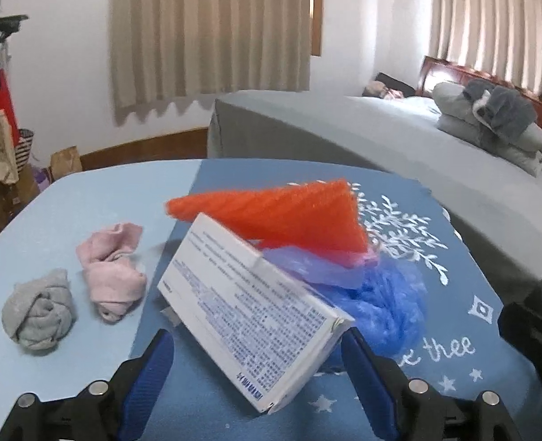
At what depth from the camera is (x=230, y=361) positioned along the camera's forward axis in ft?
0.373

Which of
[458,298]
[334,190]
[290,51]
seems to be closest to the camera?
[334,190]

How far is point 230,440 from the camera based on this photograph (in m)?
0.099

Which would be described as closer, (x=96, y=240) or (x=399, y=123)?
(x=96, y=240)

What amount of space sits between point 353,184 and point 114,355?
321 mm

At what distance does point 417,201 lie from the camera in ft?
1.078

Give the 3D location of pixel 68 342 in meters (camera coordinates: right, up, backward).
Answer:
(-0.135, -0.076, -0.133)

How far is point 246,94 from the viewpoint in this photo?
1.374 meters

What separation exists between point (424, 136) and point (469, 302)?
100.0 centimetres

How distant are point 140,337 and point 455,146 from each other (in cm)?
127.3

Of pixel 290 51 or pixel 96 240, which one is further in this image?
pixel 290 51

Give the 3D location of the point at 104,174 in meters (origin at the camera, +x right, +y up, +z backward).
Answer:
(-0.247, 0.077, -0.357)

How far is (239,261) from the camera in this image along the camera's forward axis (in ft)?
0.436

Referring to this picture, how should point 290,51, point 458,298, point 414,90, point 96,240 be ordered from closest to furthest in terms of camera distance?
point 96,240, point 458,298, point 290,51, point 414,90

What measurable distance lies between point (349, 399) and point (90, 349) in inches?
6.28

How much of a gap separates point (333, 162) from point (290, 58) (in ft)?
5.404

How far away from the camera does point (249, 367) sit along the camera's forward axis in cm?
10.8

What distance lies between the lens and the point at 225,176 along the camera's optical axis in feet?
1.122

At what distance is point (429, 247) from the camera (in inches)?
9.58

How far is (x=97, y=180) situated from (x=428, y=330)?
42.6 cm

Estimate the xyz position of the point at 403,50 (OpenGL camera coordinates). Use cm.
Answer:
(142.4, 188.6, -229.8)

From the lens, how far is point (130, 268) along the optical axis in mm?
160

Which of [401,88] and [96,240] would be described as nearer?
[96,240]
